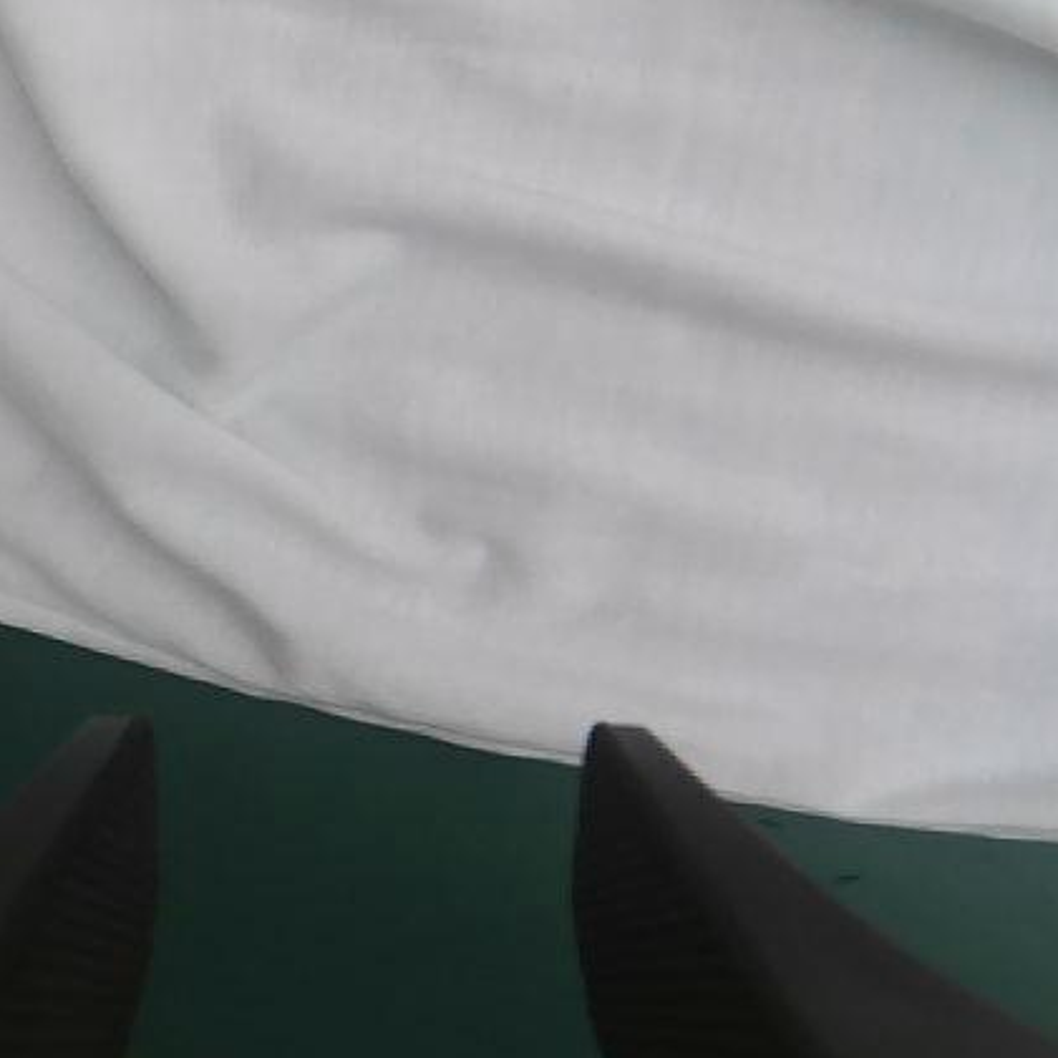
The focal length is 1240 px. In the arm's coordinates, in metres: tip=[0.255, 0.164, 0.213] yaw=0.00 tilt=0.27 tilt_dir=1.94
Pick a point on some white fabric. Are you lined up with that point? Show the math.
White fabric: at (492, 341)
Going straight down, the gripper lands at: (422, 571)
Offset right in the picture ≈ 0.013 m
Offset up in the picture ≈ 0.047 m
Picture right, in the arm's axes = (cos(yaw), sin(yaw)) = (cos(0.00), sin(0.00)) = (1.000, 0.000)
Picture up, in the arm's axes = (-sin(yaw), cos(yaw)) = (0.000, 1.000)
Move = offset right * picture right + offset up * picture up = 0.013 * (1.000, 0.000) + 0.047 * (0.000, 1.000) = (0.013, 0.047) m
New position = tip + move = (0.255, 0.164) + (0.013, 0.047) = (0.268, 0.211) m
Length of the move = sqrt(0.013^2 + 0.047^2) = 0.049 m
Lined up (within 0.02 m)? 0.049 >= 0.02, so no
